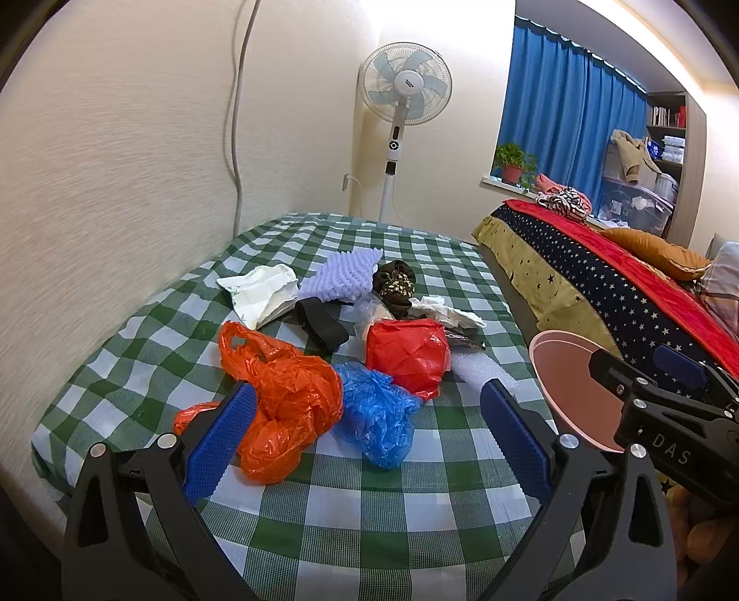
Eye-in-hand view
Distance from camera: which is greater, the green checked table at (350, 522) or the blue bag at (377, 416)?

blue bag

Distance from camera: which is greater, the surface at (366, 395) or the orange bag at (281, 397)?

surface at (366, 395)

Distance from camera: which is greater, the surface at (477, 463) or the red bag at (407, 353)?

red bag at (407, 353)

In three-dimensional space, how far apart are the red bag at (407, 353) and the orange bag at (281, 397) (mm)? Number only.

113

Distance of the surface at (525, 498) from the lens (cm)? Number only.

15.0

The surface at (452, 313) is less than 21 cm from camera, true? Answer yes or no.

No

